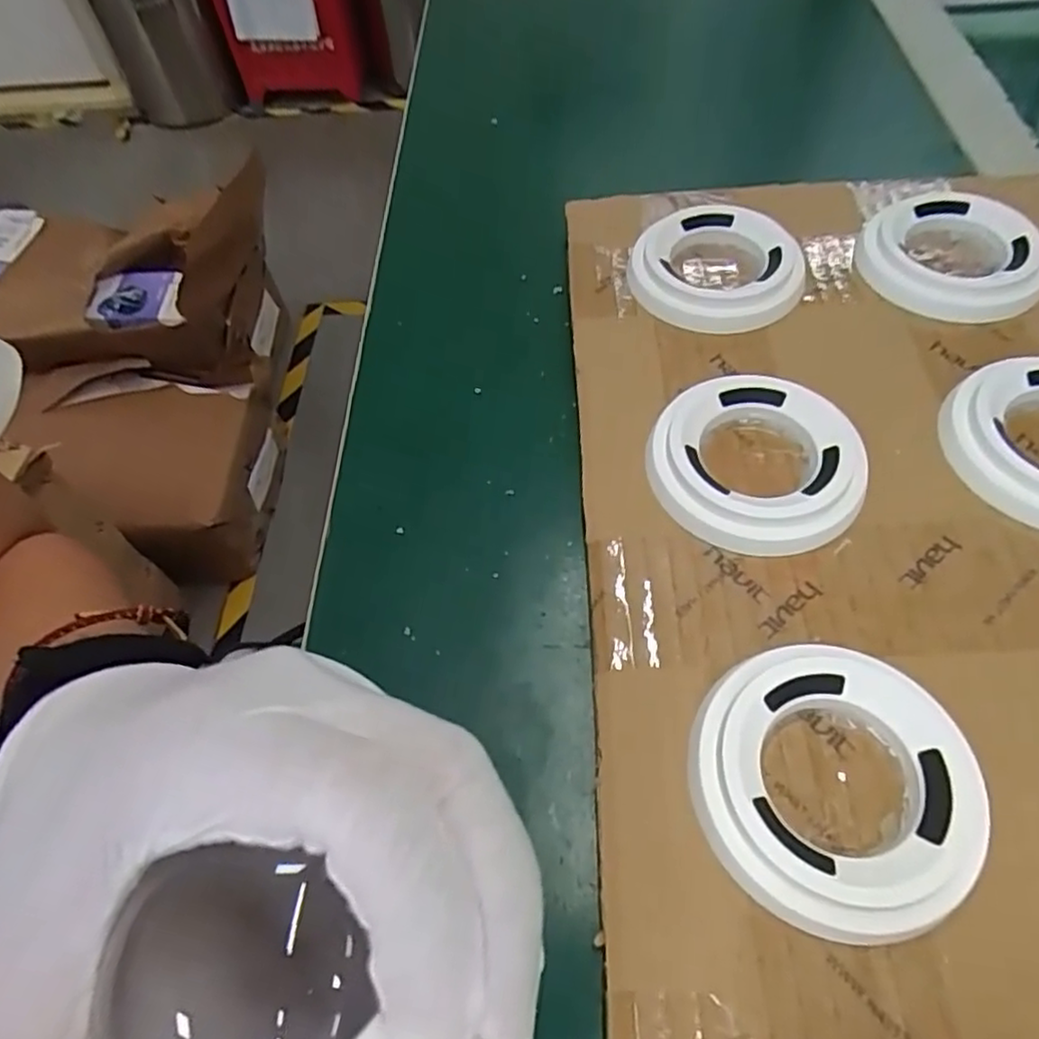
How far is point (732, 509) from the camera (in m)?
0.23
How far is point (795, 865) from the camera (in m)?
0.17
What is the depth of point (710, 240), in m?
0.28
